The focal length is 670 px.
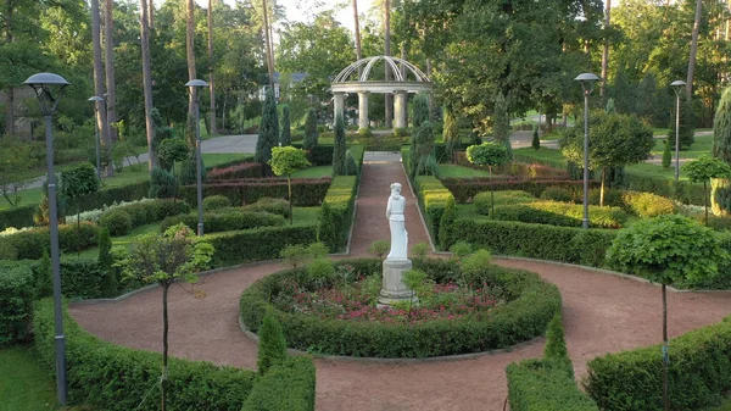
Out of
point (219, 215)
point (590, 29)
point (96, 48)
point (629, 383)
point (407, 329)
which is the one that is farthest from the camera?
point (590, 29)

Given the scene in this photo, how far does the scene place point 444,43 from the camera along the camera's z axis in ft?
134

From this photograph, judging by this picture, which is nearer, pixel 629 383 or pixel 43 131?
pixel 629 383

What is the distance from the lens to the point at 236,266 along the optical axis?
17.9 m

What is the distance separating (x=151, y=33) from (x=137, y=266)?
4626 cm

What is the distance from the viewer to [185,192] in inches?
1027

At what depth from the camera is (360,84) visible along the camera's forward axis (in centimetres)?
4881

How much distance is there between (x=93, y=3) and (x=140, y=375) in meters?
27.8

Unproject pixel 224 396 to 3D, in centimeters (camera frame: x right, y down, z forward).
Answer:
(-174, 237, 824)

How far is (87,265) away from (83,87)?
23953 mm

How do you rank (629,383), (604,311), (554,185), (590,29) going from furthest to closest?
(590,29) > (554,185) > (604,311) > (629,383)

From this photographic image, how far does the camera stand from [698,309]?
13.4 metres

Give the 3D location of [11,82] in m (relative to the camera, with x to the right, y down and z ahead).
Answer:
(-15.54, -5.40, 29.22)

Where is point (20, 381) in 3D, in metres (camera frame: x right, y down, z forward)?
(-5.43, 2.76, 10.46)

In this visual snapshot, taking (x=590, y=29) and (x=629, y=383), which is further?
(x=590, y=29)

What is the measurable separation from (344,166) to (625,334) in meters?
19.8

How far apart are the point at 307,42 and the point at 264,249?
5365cm

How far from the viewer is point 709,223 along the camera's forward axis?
18141 millimetres

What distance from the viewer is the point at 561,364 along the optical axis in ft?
26.8

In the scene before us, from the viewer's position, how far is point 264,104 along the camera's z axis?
117 feet

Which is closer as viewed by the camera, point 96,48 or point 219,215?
point 219,215

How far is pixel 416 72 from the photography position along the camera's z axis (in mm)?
52625

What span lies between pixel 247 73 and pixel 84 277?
58.1 m
